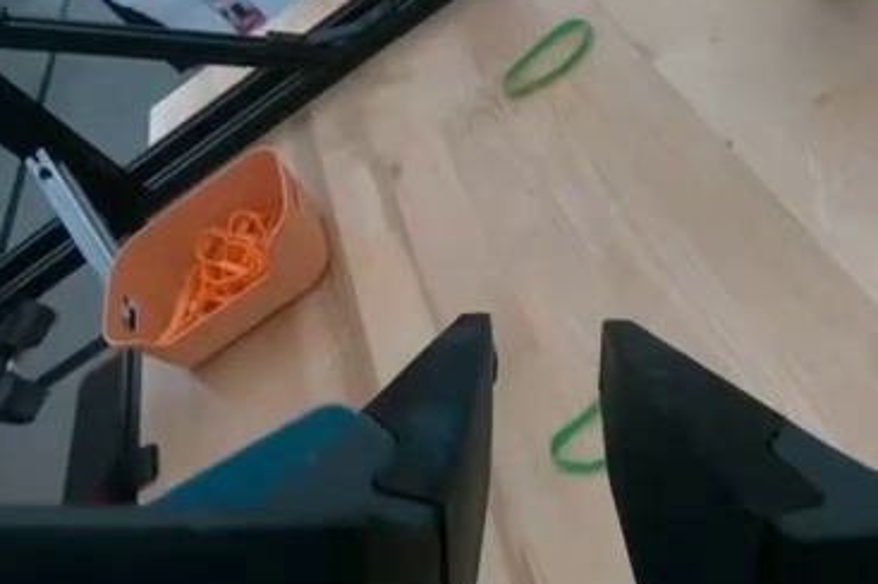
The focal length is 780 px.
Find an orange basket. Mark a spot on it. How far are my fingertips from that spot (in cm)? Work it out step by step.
Where the fingertips would meet: pixel (553, 345), depth ≈ 10.9 cm
Orange basket: pixel (254, 185), depth ≈ 54.8 cm
Forward = object depth - fingertip depth = 54.8 - 10.9 = 43.9 cm
Right of the fingertips ≈ -16.8 cm
Down from the fingertips ≈ -3.8 cm
Straight-line distance = sqrt(forward^2 + right^2 + down^2) = sqrt(43.9^2 + (-16.8)^2 + (-3.8)^2) = 47.2 cm
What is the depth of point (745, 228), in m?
0.382
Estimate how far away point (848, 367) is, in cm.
31.9
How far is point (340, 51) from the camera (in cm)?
65.3
